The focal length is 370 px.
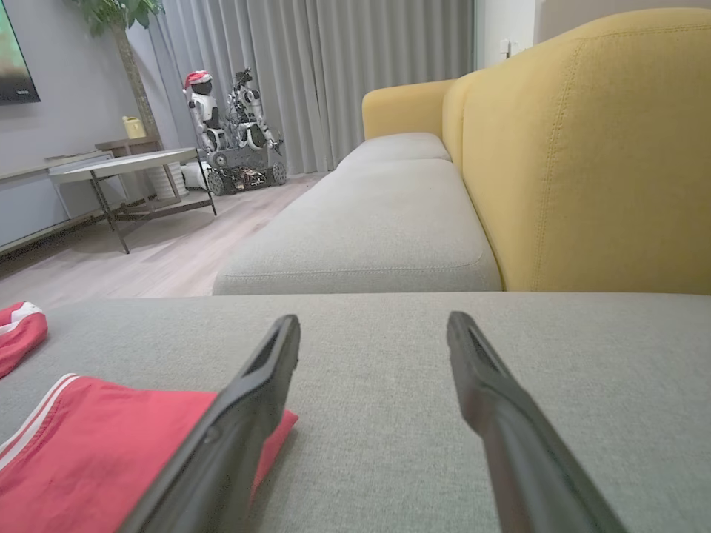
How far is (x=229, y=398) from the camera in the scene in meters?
0.08

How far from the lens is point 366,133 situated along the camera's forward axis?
2951 mm

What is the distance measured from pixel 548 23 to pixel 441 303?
153.6 cm

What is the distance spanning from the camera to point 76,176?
195.5 cm

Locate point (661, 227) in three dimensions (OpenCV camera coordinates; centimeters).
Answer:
(41.8, -5.4, 47.9)

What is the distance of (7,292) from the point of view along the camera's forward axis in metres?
1.77

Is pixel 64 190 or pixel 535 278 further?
pixel 64 190

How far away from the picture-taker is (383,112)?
9.284 ft

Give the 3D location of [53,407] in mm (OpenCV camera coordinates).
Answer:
(-234, 109, 275)

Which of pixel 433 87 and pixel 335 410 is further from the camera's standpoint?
pixel 433 87

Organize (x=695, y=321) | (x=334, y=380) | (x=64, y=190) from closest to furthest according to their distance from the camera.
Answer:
(x=334, y=380)
(x=695, y=321)
(x=64, y=190)

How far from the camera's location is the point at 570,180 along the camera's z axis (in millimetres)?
490

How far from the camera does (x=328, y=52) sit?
3.50m

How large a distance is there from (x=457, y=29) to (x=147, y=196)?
3.12 meters

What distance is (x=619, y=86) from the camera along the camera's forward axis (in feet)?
1.44

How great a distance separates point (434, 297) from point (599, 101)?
0.32m

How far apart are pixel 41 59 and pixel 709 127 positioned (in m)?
3.59

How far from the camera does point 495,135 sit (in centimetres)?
77.7

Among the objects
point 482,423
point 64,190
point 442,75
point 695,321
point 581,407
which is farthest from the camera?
point 442,75

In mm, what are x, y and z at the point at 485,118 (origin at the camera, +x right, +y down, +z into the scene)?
(320, -362, 912)

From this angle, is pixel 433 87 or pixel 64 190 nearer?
pixel 64 190

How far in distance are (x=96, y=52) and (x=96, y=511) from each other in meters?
3.89

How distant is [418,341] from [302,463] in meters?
0.16
